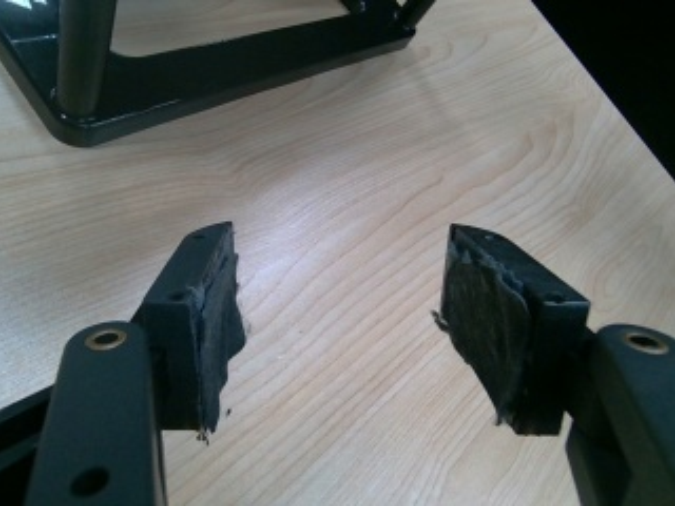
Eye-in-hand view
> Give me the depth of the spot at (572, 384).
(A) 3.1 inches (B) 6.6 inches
A
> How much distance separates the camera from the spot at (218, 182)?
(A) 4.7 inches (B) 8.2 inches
B
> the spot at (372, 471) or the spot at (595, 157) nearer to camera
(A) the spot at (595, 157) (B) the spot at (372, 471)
B
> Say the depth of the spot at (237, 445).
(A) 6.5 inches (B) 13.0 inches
A
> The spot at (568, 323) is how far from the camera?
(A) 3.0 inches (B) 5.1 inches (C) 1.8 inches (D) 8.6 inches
A
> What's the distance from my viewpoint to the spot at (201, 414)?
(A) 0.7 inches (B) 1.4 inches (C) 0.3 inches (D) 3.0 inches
D
